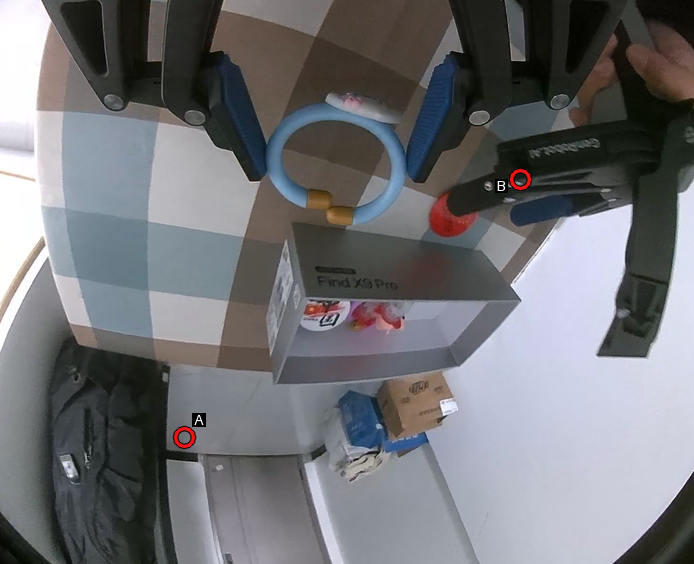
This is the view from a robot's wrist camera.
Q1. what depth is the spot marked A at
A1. 1.517 m or so.

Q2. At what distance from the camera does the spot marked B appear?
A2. About 0.101 m.

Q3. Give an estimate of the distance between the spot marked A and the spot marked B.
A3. Around 2.111 m, point to point.

